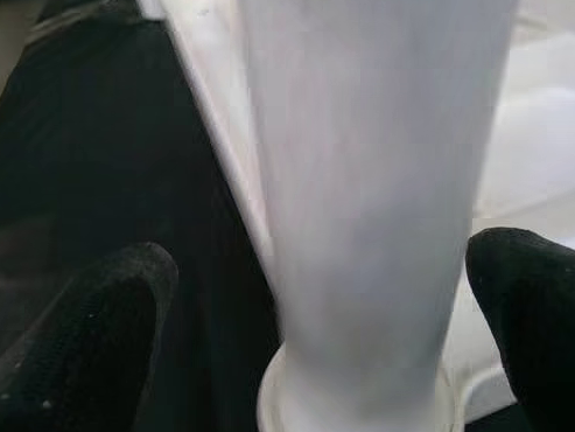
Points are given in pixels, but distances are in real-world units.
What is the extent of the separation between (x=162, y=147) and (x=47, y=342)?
34.9cm

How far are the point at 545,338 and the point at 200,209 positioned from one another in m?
0.284

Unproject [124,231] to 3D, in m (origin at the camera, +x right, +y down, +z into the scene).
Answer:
(-0.114, 0.011, 0.333)

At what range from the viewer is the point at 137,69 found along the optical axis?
508 millimetres

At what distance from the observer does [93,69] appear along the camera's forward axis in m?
0.519

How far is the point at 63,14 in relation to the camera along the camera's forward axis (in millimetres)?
661

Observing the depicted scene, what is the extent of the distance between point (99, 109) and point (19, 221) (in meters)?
0.151

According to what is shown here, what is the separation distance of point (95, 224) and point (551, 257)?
1.045 ft

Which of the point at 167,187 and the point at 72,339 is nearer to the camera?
the point at 72,339

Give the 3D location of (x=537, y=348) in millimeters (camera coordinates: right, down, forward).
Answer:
(41, 22, 79)

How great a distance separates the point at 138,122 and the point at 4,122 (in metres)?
0.145

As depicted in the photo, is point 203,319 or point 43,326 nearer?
point 43,326

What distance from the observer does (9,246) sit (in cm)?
33.4

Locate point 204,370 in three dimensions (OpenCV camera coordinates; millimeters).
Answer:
(-43, 80, 249)

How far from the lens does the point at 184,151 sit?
391 millimetres

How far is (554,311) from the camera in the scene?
0.075 m

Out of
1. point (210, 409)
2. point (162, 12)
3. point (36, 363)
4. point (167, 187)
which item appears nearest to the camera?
point (36, 363)

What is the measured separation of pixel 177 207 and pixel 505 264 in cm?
28.3

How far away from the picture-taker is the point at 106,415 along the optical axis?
0.067 meters

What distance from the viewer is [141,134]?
0.417 metres

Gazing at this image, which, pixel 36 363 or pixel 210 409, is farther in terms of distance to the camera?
pixel 210 409

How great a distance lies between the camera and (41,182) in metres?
0.384

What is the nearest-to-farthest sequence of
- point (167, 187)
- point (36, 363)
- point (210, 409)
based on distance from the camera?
point (36, 363) → point (210, 409) → point (167, 187)
